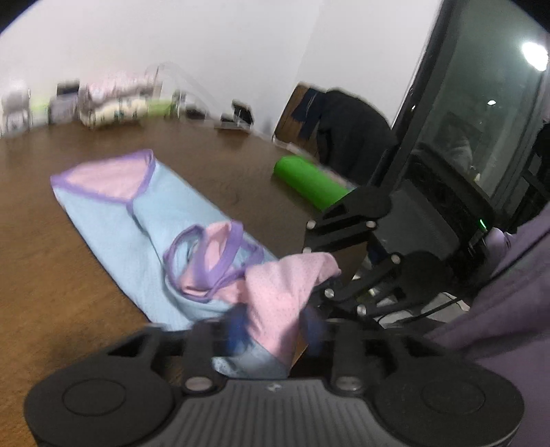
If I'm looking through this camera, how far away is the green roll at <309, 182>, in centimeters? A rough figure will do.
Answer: 40 cm
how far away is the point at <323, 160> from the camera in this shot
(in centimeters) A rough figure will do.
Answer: 88 cm
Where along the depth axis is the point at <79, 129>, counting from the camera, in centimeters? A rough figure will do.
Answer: 39 cm
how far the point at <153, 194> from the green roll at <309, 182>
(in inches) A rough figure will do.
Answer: 9 in
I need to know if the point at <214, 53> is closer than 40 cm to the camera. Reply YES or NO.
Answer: NO
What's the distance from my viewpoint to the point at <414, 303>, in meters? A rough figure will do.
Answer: 0.17 m
